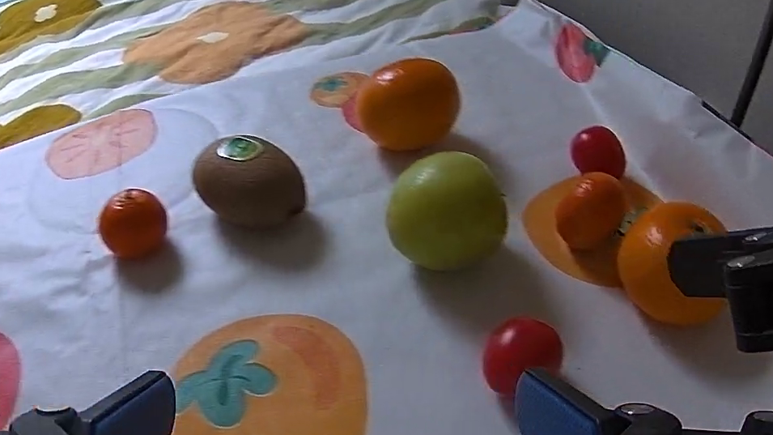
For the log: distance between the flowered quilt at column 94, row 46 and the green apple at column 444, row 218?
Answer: 89.3cm
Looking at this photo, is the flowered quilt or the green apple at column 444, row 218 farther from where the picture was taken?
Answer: the flowered quilt
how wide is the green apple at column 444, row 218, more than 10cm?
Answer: no
